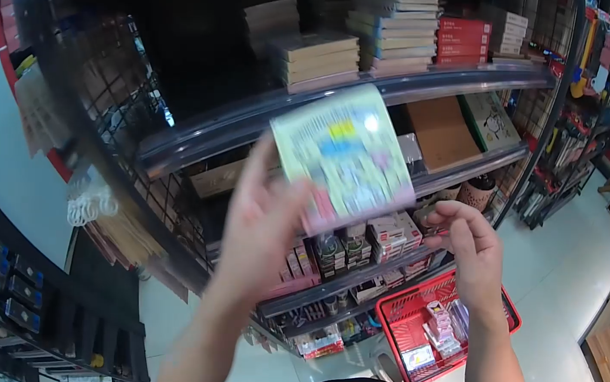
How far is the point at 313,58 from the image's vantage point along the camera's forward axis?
308 mm

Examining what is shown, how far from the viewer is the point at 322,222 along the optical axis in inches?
9.25

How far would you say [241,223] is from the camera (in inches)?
8.70

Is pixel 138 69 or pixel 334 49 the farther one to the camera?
pixel 138 69

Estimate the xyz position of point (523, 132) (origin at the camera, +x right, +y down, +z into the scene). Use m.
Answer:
(0.631, -0.189, 0.566)

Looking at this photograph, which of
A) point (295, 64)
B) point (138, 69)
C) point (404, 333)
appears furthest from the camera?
point (404, 333)

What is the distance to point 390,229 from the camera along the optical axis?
25.22 inches

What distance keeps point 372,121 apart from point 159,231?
0.34 m

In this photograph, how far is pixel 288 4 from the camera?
40.8 centimetres

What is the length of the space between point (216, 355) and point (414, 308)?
0.90m

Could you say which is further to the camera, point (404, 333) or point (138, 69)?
point (404, 333)

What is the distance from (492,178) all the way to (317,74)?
75.7cm

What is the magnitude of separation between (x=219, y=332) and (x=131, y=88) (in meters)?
0.39

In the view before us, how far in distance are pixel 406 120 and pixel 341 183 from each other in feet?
1.25

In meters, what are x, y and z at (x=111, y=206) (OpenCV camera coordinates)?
(-0.253, 0.014, 0.276)

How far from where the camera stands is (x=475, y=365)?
0.823 feet

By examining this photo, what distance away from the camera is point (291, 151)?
0.779 feet

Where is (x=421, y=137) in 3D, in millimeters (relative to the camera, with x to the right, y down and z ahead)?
(250, -119, 525)

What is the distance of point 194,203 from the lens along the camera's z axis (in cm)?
53.9

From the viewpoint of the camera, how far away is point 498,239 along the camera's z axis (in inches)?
9.11

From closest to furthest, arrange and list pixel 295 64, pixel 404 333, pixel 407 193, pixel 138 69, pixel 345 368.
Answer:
pixel 407 193
pixel 295 64
pixel 138 69
pixel 404 333
pixel 345 368

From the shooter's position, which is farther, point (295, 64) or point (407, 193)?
point (295, 64)

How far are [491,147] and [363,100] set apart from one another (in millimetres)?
540
